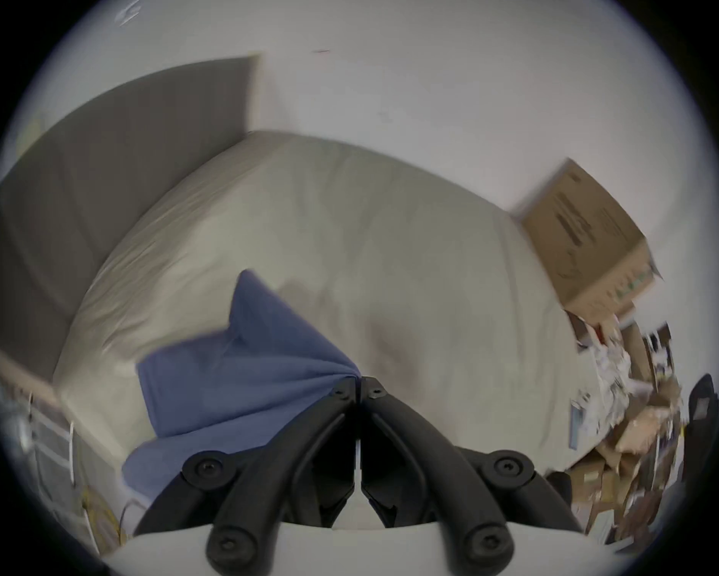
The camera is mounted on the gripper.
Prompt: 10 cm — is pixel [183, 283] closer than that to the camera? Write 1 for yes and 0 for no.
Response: 0

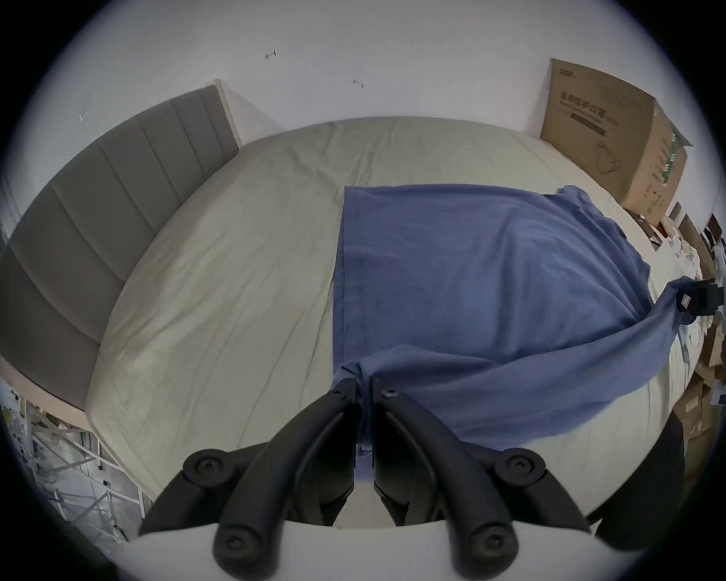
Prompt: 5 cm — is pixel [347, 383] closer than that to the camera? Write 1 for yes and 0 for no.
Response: 0

